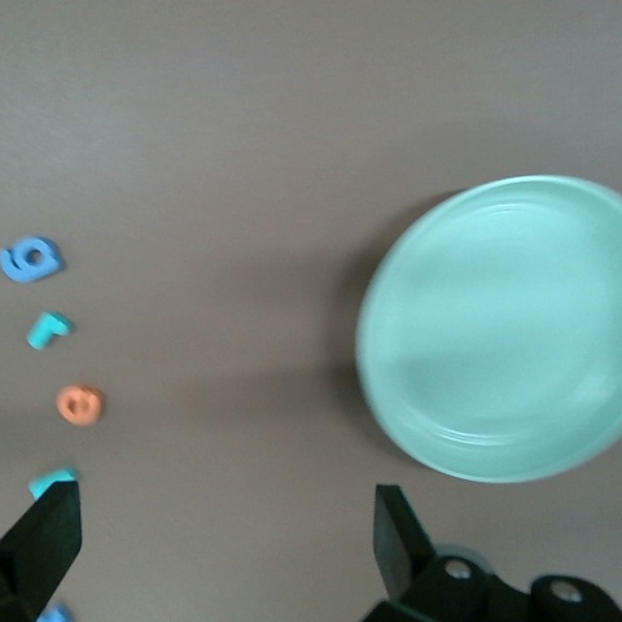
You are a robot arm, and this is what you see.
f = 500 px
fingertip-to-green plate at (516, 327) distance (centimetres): 24.8
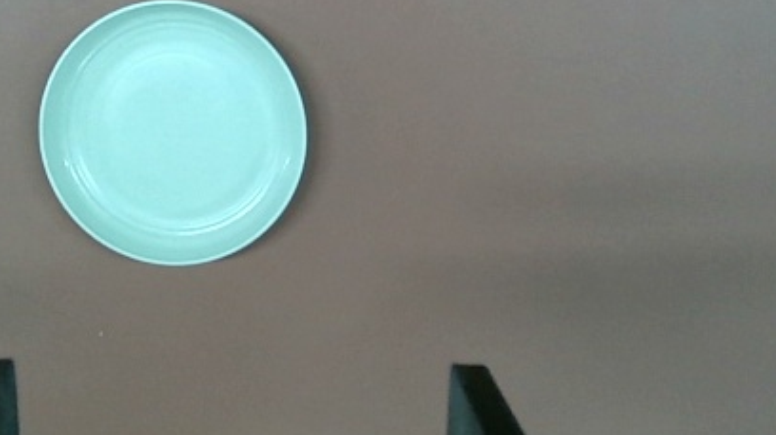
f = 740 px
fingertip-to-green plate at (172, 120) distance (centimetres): 41.1
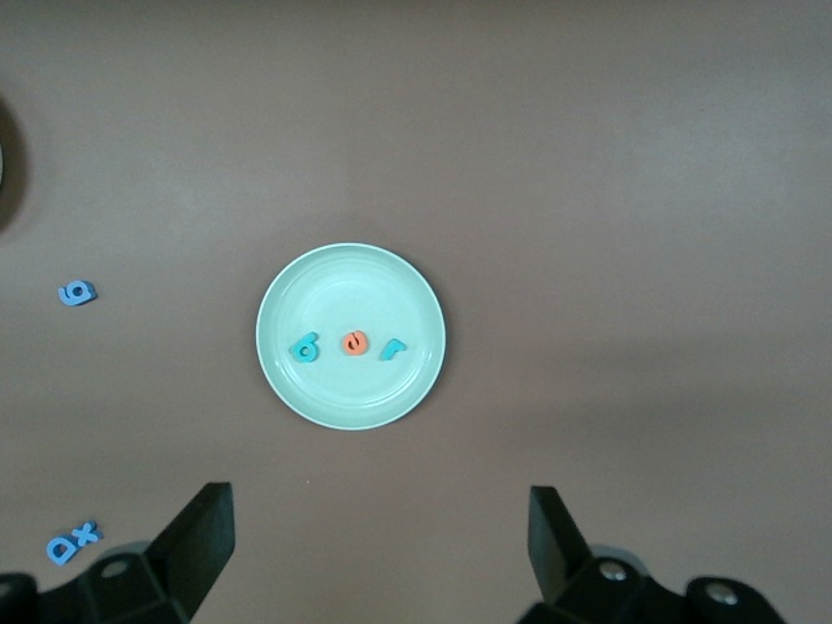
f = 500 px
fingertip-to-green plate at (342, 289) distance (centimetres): 39.6
